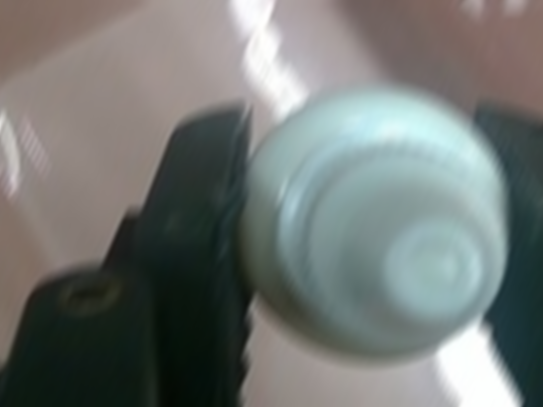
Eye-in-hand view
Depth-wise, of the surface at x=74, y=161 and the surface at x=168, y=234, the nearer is the surface at x=168, y=234.
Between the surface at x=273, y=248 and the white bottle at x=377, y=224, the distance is 13 millimeters.
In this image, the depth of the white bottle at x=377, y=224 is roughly 75 millimeters.
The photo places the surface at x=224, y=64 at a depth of 250 millimeters.
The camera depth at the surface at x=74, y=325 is 66 millimeters.
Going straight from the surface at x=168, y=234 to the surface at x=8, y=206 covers 182 millimeters.
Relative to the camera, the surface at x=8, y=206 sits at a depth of 242 millimeters.
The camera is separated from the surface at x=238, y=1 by 253 millimeters.
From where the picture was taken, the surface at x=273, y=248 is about 83 millimeters away.
